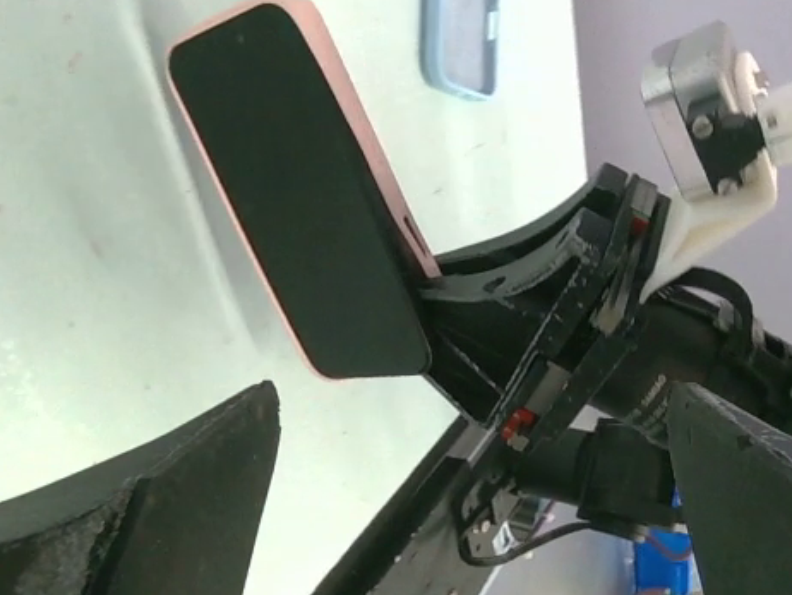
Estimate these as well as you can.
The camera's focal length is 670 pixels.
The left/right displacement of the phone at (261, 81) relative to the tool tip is 7.4 cm left.
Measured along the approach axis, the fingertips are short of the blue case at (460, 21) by 34.5 cm.
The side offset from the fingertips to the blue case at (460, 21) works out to 0.9 cm left.
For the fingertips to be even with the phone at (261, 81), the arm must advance 13.2 cm.
